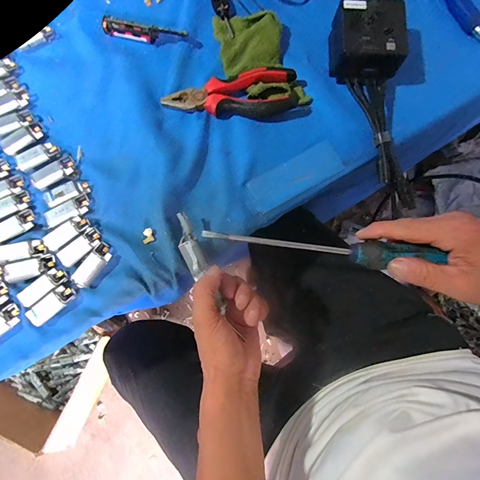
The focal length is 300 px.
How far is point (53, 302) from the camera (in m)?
0.298
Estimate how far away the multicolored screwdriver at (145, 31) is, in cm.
37.1
